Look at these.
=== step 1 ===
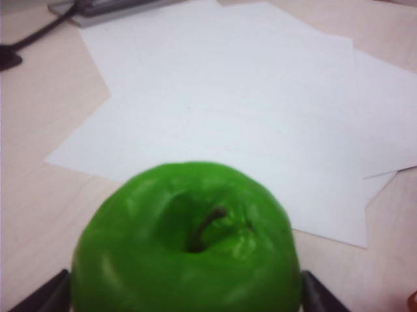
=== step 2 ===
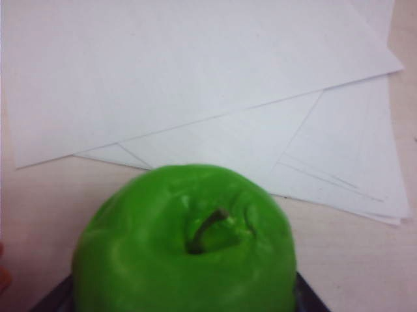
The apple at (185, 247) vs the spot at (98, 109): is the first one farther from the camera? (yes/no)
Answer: No.
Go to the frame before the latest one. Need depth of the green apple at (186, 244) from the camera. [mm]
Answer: 96
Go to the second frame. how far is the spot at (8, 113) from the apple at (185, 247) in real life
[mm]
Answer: 147
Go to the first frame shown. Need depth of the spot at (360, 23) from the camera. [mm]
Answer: 423
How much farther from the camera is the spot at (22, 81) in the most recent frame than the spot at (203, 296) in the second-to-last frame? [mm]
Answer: 112
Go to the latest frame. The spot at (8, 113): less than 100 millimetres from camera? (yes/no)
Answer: No.
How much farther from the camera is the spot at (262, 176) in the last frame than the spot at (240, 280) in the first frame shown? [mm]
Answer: 104
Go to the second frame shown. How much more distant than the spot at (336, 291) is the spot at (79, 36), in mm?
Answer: 54
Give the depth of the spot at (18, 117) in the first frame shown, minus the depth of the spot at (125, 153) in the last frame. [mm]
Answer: 62
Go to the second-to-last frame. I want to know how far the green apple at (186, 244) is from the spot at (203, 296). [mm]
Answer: 24
